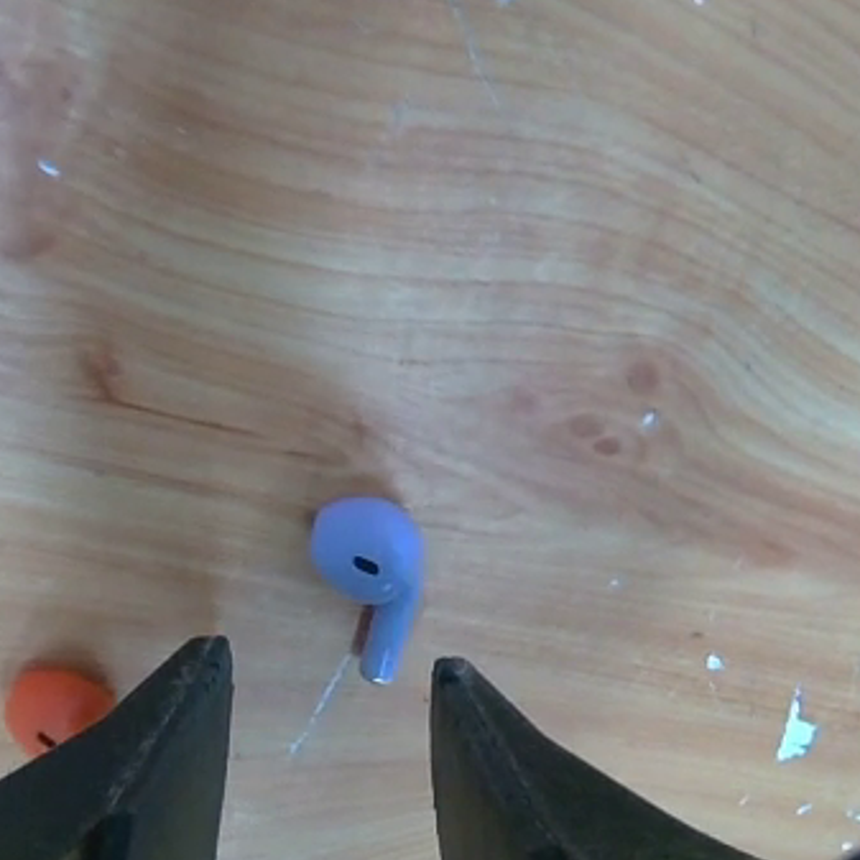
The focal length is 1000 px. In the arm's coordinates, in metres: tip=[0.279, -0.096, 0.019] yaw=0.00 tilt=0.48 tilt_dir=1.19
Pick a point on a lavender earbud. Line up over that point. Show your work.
Lavender earbud: pixel (366, 539)
Going straight down, the gripper lands at: (310, 636)
Error right in the picture ≈ 0.007 m
Error up in the picture ≈ 0.018 m
Picture right, in the arm's axes = (cos(yaw), sin(yaw)) = (cos(0.00), sin(0.00)) = (1.000, 0.000)
Picture up, in the arm's axes = (-sin(yaw), cos(yaw)) = (0.000, 1.000)
Move = error right · picture right + error up · picture up = 0.007 · (1.000, 0.000) + 0.018 · (0.000, 1.000) = (0.007, 0.018) m
New position = tip + move = (0.279, -0.096) + (0.007, 0.018) = (0.286, -0.078) m
Length of the move = √(0.007² + 0.018²) = 0.019 m
Lined up already (within 0.02 m)? 0.019 < 0.02, so yes
